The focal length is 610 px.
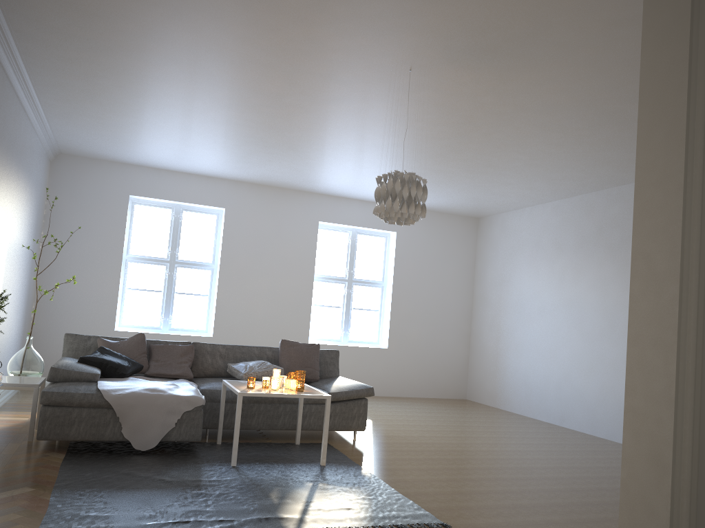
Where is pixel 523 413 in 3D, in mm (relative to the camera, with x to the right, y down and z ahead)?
(2234, 1829, 7970)

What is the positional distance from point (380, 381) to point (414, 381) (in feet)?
1.77

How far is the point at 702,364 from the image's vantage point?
1364 mm

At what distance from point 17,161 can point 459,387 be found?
658cm

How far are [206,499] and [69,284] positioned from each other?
16.2ft

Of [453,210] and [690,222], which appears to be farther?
[453,210]

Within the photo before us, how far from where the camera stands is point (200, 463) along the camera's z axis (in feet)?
13.6

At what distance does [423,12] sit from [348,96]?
1433mm

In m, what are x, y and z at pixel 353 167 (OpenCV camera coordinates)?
(0.01, -1.21, 6.93)

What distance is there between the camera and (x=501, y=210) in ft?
28.6

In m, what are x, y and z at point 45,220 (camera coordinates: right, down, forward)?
(-3.69, -0.64, 7.35)

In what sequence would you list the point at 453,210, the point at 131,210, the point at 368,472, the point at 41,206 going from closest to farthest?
the point at 368,472
the point at 41,206
the point at 131,210
the point at 453,210

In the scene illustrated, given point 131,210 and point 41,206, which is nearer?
point 41,206

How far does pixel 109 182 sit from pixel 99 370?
12.0 feet

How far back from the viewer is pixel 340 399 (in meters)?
5.29

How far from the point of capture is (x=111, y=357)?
4.97 meters

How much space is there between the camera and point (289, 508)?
11.0 ft

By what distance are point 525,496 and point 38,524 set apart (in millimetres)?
2873

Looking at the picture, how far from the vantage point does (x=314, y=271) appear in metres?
8.79

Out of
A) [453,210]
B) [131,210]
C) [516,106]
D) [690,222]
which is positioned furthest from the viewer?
[453,210]

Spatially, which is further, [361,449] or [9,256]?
[9,256]

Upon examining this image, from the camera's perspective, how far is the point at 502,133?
17.5ft

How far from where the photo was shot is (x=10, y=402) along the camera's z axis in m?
5.90
